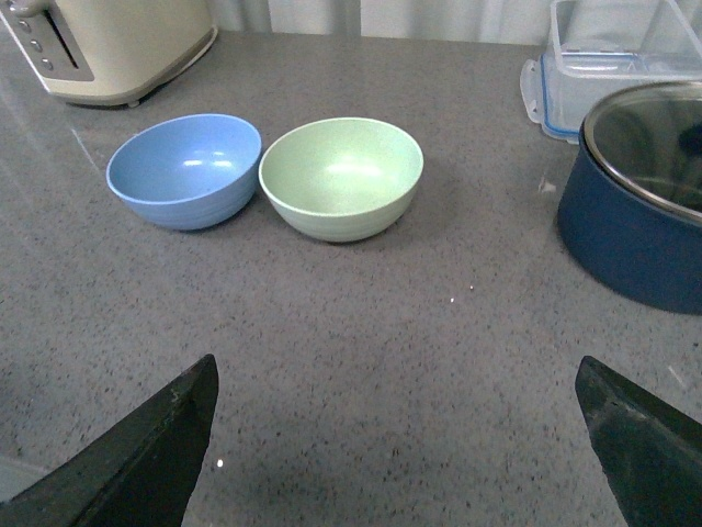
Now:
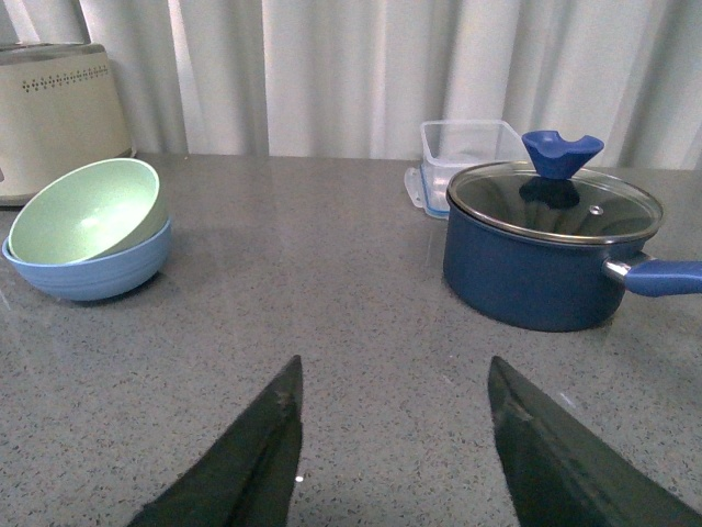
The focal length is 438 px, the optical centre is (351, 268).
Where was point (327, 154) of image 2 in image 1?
[428, 34]
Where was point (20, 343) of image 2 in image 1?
[129, 271]
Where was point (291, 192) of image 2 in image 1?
[385, 92]
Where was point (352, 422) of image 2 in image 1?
[442, 400]
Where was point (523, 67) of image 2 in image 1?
out of view
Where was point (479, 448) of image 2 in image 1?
[574, 449]
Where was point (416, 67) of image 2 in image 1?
out of view
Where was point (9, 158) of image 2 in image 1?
[96, 56]
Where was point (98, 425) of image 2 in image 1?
hidden
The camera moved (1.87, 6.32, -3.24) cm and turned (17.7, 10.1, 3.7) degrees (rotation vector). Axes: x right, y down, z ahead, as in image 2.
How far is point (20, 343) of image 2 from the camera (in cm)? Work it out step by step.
Same point in image 1: (129, 271)
Lens distortion: small
Without the rotation = (129, 271) rotated by (-17.7, -10.1, -3.7) degrees = (8, 441)
Parallax in y = 441 - 343 = 98 px
Pixels from centre = 441 - 268 = 173 px
Depth = (focal length × move down - pixels from centre × move ahead) / parallax = (438 × 6.32 - 173 × (-3.24)) / 98 = (2768.16 - (-560.52)) / 98 = 3328.68 / 98 = 34.0 cm
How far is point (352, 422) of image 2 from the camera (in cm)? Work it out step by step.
Same point in image 1: (442, 400)
Lens distortion: small
Without the rotation = (442, 400) rotated by (-17.7, -10.1, -3.7) degrees = (385, 558)
Parallax in y = 558 - 422 = 136 px
Pixels from centre = 558 - 268 = 290 px
Depth = (focal length × move down - pixels from centre × move ahead) / parallax = (438 × 6.32 - 290 × (-3.24)) / 136 = (2768.16 - (-939.6)) / 136 = 3707.76 / 136 = 27.3 cm
